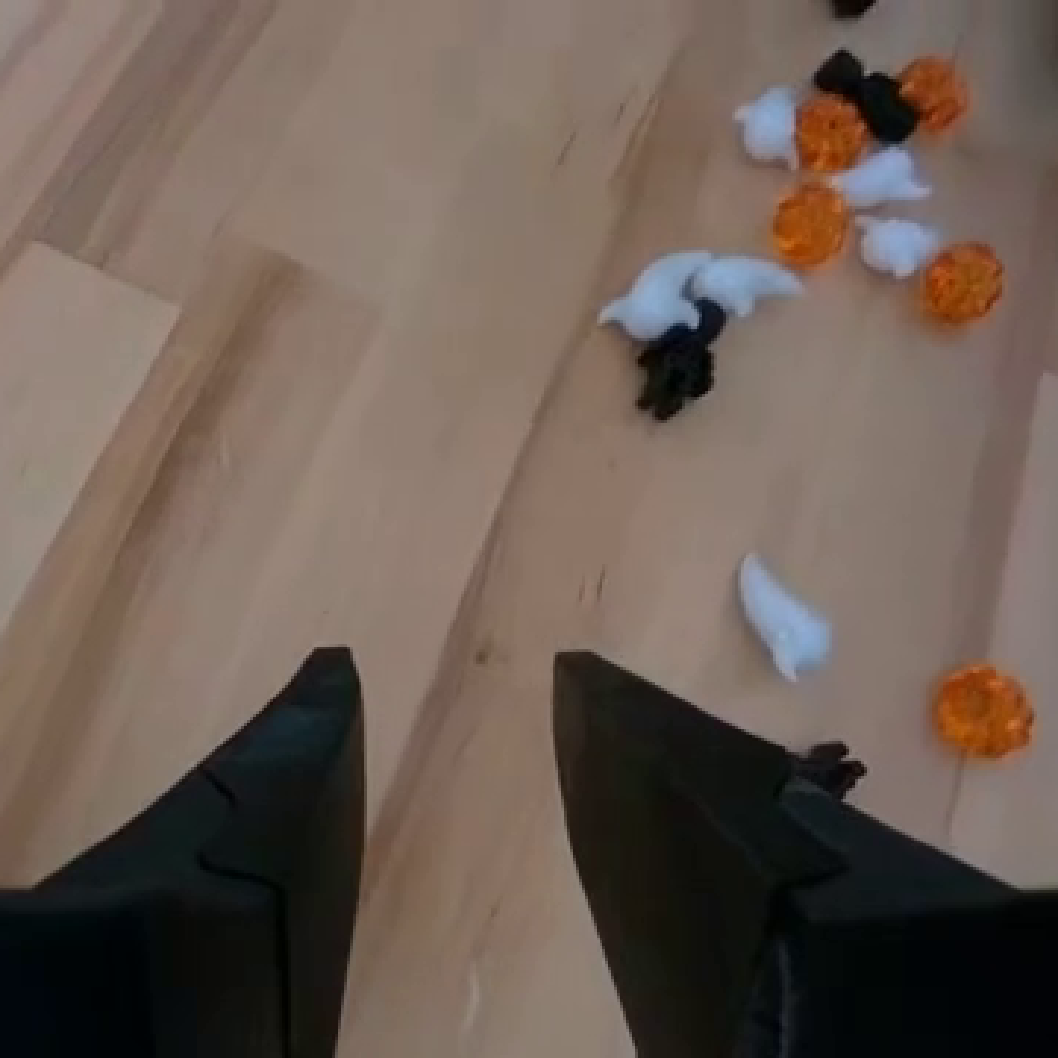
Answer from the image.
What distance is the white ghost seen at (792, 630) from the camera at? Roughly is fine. approximately 24 centimetres
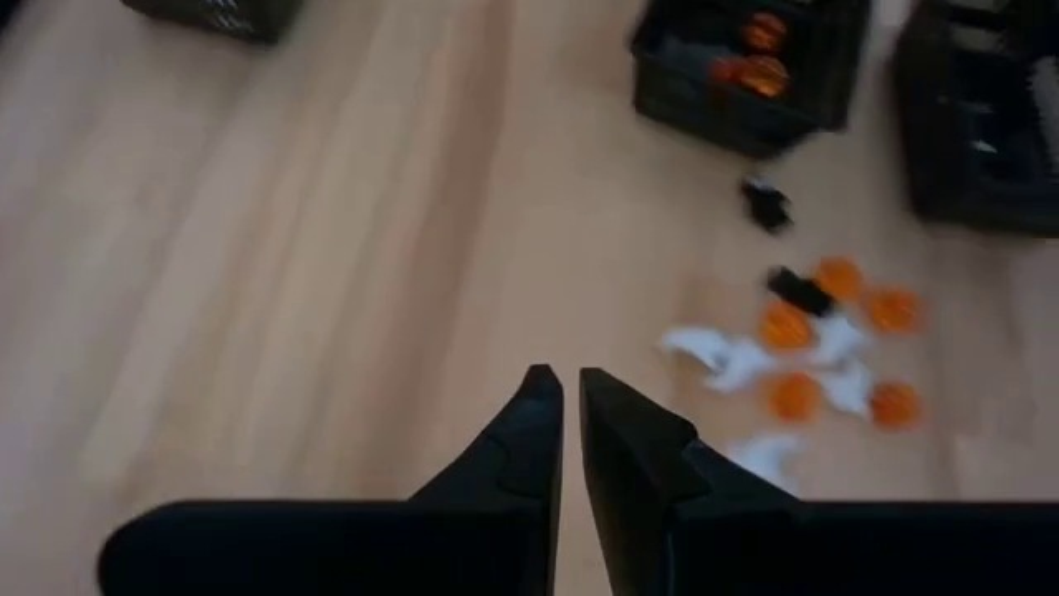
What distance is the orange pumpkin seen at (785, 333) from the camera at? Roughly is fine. approximately 27 centimetres
